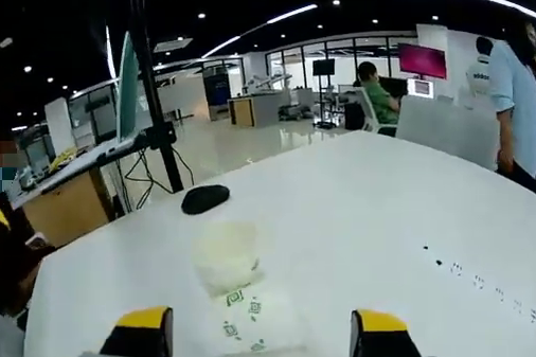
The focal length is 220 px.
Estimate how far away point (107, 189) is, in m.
1.866
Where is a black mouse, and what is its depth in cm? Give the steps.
Location: (200, 199)
Opposite edges: (182, 208), (225, 187)
Size in the image = √((225 - 182)² + (208 - 187)²) = 48 px
Actual size ≈ 9.7 cm
Distance = focal length · actual size / size in the image = 220 · 9.7 / 48 = 44.5 cm
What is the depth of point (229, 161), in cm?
293.2
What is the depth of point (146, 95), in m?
0.494
